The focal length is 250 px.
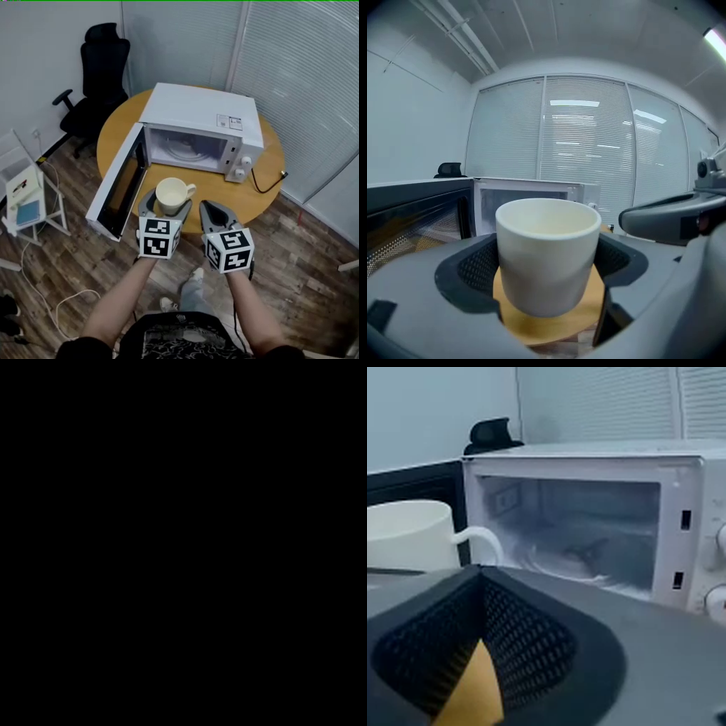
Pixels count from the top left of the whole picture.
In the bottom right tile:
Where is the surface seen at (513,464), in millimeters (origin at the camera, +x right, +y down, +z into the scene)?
(-48, -121, 367)

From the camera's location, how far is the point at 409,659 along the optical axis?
0.075 metres

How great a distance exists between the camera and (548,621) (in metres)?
0.084

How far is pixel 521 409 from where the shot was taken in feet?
5.340

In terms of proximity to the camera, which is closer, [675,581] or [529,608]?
[529,608]

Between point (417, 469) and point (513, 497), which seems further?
point (513, 497)

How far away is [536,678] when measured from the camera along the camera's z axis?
0.093 metres

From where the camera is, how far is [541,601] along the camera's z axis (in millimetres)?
90

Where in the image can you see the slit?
(471, 694)

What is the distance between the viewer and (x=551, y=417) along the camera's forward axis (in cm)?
144.5

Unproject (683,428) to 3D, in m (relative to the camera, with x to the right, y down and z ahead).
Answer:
(0.569, -0.420, 0.914)

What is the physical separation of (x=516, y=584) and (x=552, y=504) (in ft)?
2.004

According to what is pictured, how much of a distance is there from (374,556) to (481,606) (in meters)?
0.066

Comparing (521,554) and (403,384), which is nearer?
(521,554)

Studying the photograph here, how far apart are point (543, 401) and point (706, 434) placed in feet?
3.303

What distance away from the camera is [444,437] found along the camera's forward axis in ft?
5.328

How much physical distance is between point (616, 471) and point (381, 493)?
30.9 centimetres

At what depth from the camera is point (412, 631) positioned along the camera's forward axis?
0.243ft
